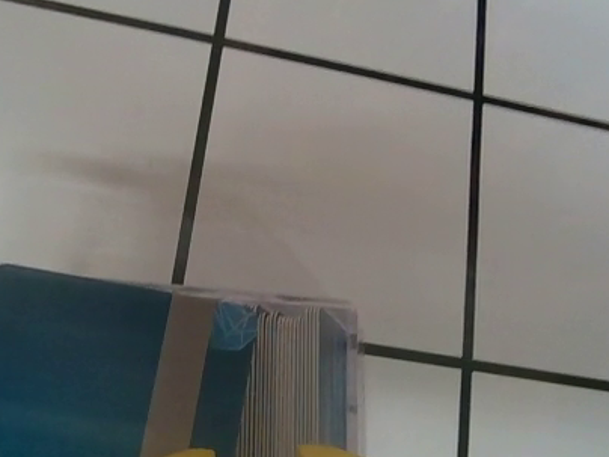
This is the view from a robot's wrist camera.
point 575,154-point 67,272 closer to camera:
Point 67,272
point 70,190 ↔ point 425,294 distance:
0.12 meters
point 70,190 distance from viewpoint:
0.18 meters
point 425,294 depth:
0.21 meters
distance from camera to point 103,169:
0.19 meters
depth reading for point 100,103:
0.20 meters
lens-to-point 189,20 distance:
0.21 meters
